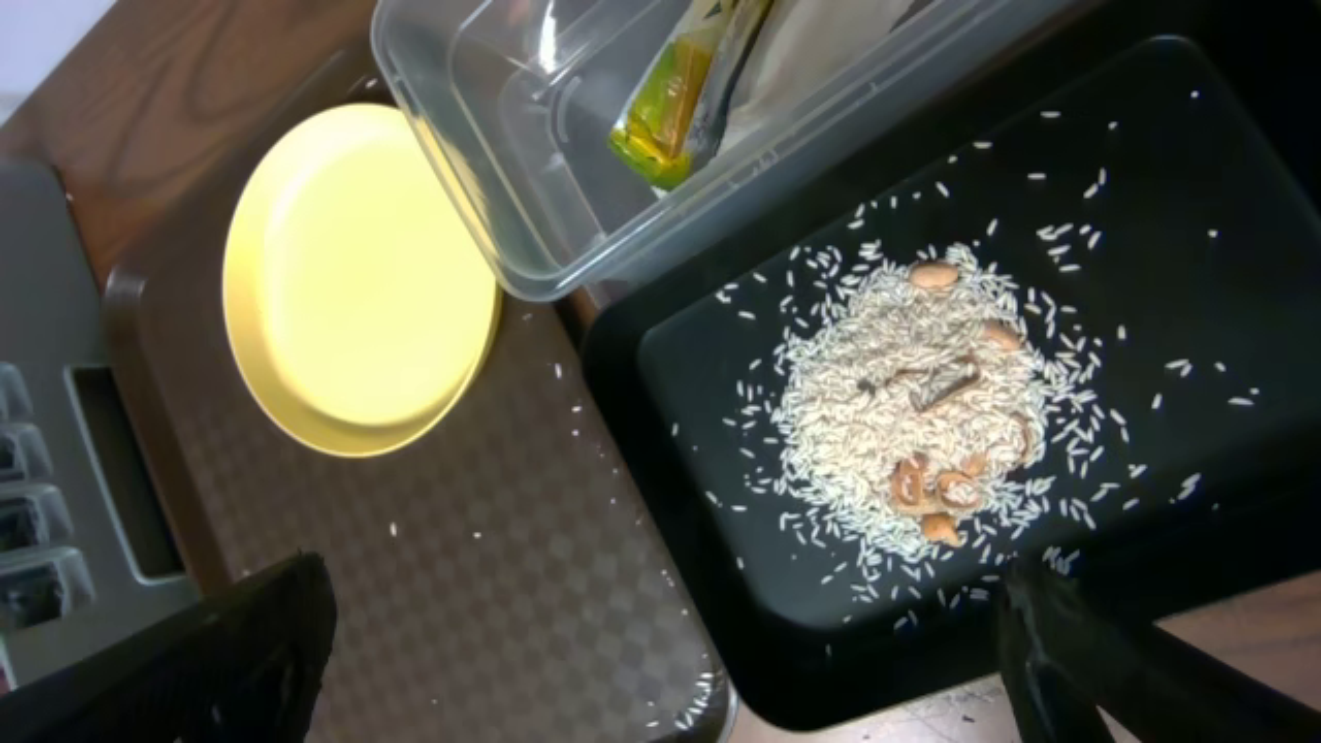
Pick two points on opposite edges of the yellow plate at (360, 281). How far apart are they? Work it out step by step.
Real size ≈ 18.1 cm
Edge pixels: (270, 152), (426, 429)
Size in the image = √((426 - 270)² + (429 - 152)²) = 318 px
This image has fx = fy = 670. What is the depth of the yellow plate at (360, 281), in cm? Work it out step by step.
Depth = focal length · real size / size in the image = 670 · 18.1 / 318 = 38.1 cm
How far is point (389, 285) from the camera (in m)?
0.364
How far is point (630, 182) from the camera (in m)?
0.310
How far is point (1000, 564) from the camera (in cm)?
26.3
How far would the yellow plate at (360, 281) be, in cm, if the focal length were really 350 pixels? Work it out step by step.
Depth = focal length · real size / size in the image = 350 · 18.1 / 318 = 19.9 cm
